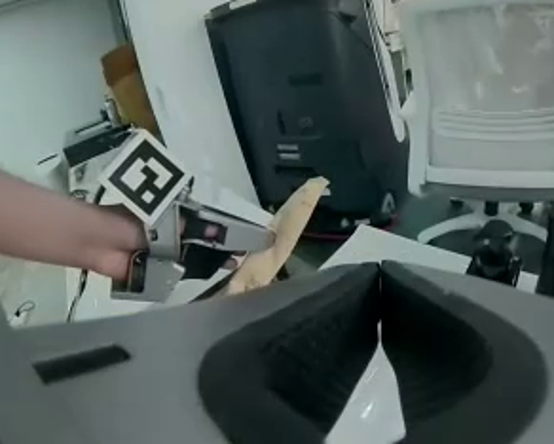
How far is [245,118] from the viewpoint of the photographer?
115.8 cm

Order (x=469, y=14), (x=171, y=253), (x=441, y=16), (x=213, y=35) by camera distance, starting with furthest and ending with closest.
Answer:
(x=213, y=35), (x=441, y=16), (x=469, y=14), (x=171, y=253)

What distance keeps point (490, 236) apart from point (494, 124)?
0.427 metres

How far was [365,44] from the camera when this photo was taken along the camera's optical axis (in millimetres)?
859

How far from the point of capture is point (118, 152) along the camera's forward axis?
0.886ft

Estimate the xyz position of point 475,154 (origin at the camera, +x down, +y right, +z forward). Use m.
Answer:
(-0.143, 0.481, 0.581)

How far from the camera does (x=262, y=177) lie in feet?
4.250

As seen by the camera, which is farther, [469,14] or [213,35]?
[213,35]

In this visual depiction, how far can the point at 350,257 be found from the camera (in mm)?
525

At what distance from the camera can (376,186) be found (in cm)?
108.2

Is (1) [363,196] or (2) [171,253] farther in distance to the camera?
(1) [363,196]

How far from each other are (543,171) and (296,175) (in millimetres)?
874

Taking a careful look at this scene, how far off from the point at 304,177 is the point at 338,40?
0.543 meters

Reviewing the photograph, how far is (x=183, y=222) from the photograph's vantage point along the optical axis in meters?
0.303

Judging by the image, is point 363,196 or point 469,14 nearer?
point 469,14

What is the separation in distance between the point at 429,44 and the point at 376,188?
674mm

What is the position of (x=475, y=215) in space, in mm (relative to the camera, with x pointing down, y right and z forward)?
(16, 686, 873)

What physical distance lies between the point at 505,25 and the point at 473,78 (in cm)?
15.1

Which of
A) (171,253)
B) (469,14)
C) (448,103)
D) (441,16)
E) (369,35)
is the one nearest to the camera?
(171,253)

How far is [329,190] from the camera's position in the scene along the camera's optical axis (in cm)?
111.2

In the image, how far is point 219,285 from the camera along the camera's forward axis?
62.4 centimetres

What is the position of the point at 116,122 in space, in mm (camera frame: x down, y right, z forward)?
(-722, -1371, 2329)

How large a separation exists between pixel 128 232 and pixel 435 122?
0.677m
